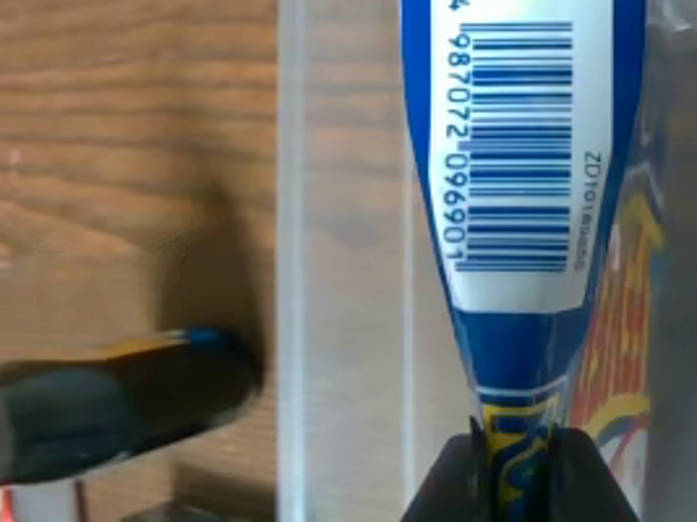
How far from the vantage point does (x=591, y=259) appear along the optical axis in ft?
0.264

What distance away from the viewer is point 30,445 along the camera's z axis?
0.235 meters

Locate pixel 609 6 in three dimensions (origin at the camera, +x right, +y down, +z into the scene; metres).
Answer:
(0.025, -0.024, 0.076)

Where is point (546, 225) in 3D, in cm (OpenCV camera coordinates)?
(1.9, -0.3, 8.0)

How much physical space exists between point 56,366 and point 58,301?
107 millimetres

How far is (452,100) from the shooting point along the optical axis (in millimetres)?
81

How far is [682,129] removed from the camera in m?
0.202

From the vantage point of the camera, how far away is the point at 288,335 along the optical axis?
284 millimetres

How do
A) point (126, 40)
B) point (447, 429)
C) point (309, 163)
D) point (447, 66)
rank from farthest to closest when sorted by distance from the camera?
point (126, 40) > point (309, 163) > point (447, 429) > point (447, 66)

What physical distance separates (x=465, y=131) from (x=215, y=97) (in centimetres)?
22.5

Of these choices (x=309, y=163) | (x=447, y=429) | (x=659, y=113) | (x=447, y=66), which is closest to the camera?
(x=447, y=66)

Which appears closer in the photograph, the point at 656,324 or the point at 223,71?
the point at 656,324

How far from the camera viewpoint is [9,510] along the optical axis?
1.066ft

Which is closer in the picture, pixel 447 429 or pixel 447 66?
pixel 447 66

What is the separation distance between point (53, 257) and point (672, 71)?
0.804 ft

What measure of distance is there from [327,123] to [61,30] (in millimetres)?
130

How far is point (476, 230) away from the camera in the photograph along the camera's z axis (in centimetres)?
8.2

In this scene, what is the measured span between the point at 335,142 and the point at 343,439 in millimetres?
93

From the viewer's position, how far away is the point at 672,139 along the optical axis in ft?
0.668

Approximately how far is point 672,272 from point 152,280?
0.611ft

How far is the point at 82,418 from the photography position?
0.243m

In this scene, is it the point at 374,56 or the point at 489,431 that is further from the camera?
the point at 374,56

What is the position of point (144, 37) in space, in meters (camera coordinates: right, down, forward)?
(-0.070, -0.079, 0.313)
